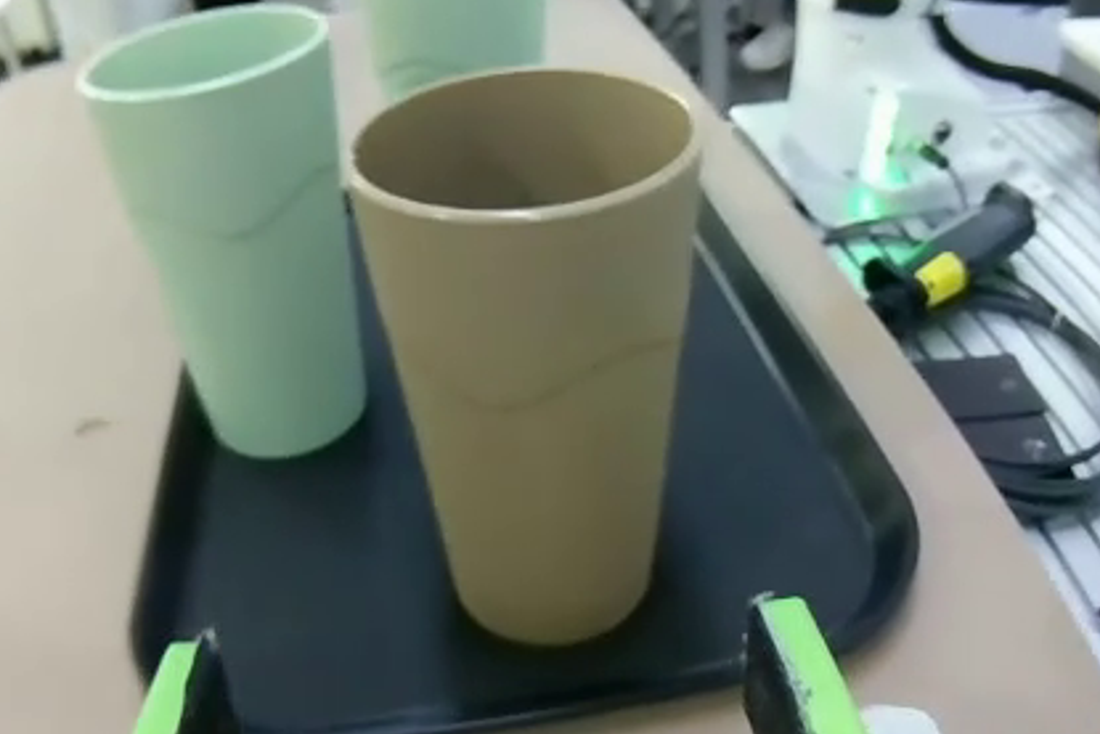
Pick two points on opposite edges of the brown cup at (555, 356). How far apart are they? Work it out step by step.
Physical size ≈ 7.1 cm
Opposite edges: (393, 356), (679, 356)
Size in pixels = 679 - 393 = 286 px
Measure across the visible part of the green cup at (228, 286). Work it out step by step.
Physical size ≈ 17.4 cm
Opposite edges: (197, 15), (249, 457)
Size in pixels = sqrt((249 - 197)^2 + (457 - 15)^2) = 445 px
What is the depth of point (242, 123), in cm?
29.2
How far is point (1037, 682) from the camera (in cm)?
24.4
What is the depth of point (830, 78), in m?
0.74
